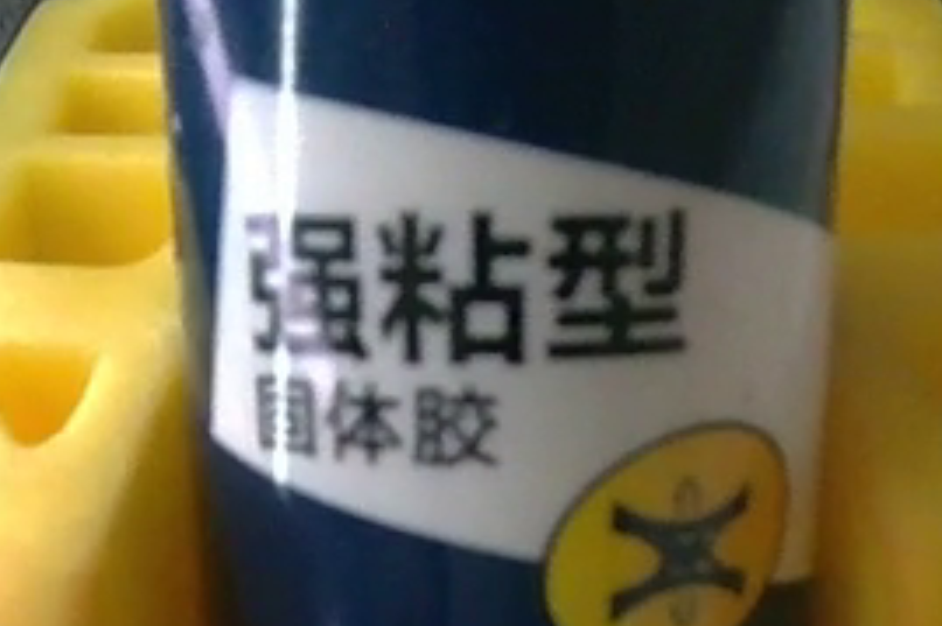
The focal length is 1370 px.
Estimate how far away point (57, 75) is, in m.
0.078
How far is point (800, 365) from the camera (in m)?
0.046
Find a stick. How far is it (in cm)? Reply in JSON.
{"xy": [516, 379], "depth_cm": 4.2}
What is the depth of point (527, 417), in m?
0.042
